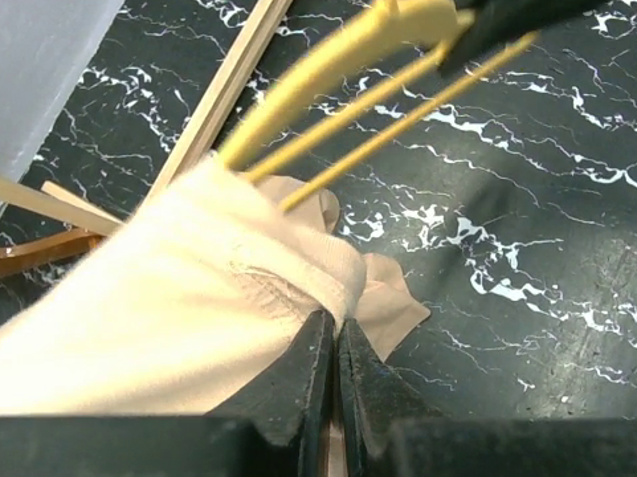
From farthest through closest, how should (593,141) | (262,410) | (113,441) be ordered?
(593,141) → (262,410) → (113,441)

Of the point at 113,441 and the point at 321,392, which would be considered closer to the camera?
the point at 113,441

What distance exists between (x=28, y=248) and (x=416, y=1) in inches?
19.05

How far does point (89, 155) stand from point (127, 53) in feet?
0.41

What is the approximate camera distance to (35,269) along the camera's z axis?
0.57m

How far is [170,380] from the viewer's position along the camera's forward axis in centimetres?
14.6

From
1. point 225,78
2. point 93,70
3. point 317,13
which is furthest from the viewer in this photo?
point 93,70

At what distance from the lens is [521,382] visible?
44.6 centimetres

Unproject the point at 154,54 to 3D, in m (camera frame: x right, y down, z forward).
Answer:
(-0.182, -0.204, 0.594)

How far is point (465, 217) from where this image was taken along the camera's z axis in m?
0.49

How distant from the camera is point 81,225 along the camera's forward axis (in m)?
0.42

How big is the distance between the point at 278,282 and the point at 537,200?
1.278 ft

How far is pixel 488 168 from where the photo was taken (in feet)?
1.61

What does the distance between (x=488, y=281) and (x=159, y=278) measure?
1.228 ft

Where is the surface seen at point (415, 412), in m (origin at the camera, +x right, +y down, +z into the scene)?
(0.015, 0.027, 0.077)

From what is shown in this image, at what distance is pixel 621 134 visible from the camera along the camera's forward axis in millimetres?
472

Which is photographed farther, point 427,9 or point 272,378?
point 427,9

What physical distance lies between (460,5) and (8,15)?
493 mm

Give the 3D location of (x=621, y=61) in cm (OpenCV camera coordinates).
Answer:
(29.0, -16.9, 48.6)

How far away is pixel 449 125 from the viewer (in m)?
0.51

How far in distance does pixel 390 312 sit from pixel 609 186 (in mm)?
233

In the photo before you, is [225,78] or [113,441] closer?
[113,441]

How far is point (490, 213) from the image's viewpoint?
482mm
